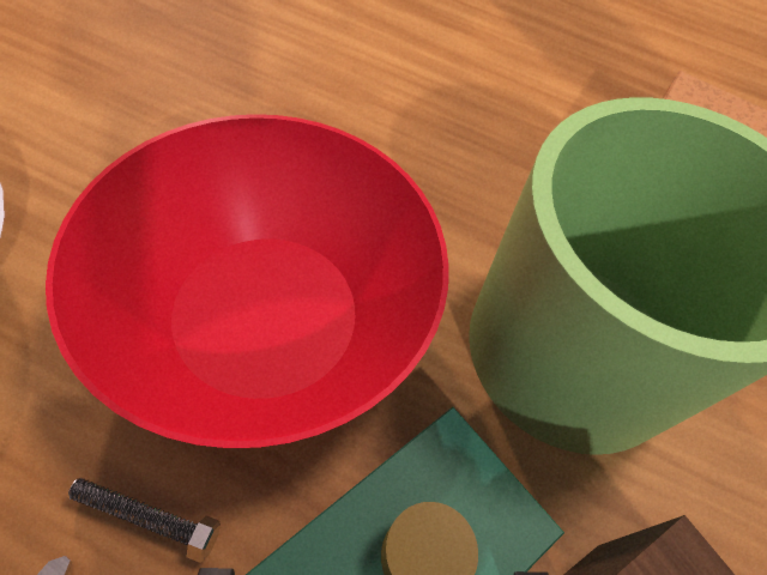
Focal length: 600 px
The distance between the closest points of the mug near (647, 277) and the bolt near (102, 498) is 3.4 inches.
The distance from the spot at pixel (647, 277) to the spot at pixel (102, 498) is 7.0 inches.
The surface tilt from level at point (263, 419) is 53 degrees.
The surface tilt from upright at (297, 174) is 35 degrees.
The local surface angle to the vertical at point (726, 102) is 90 degrees.
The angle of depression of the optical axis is 59 degrees.
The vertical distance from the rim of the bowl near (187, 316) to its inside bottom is 1.3 inches.
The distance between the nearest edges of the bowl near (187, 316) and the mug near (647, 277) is 0.5 inches.
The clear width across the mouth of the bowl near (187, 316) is 4.1 inches.
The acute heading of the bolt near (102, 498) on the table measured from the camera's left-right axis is 19 degrees.
